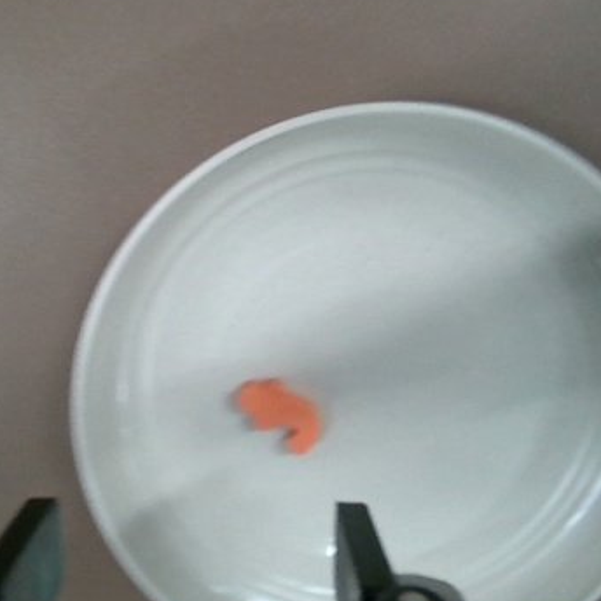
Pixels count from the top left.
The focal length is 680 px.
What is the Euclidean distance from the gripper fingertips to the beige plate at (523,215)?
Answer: The beige plate at (523,215) lies roughly 14.0 cm from the fingertips.
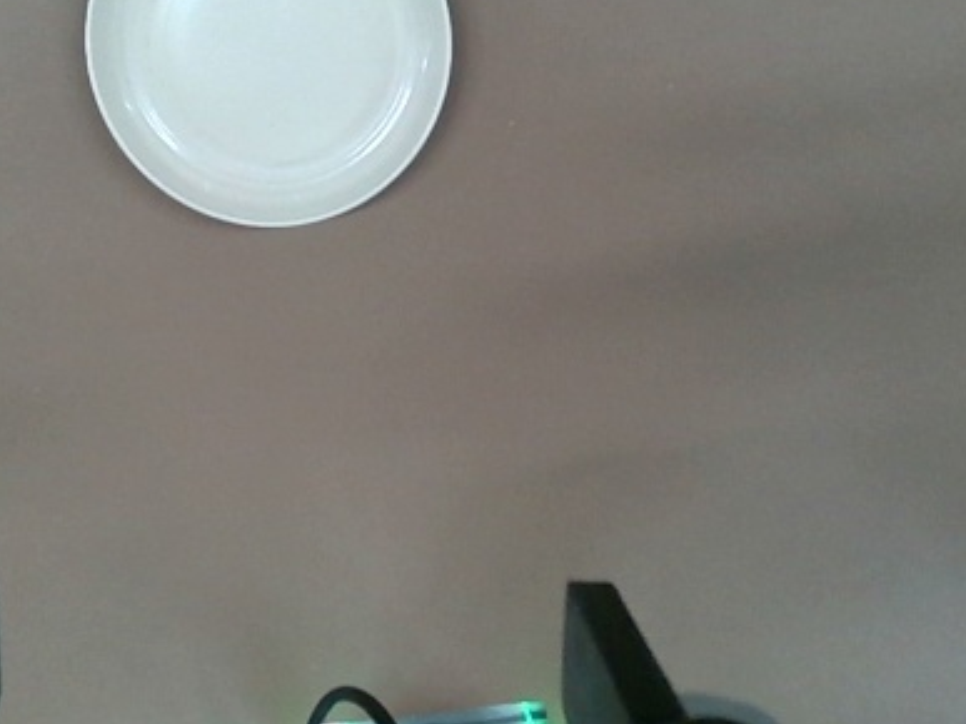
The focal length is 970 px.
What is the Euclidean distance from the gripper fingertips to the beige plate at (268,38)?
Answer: The beige plate at (268,38) lies roughly 42.0 cm from the fingertips.
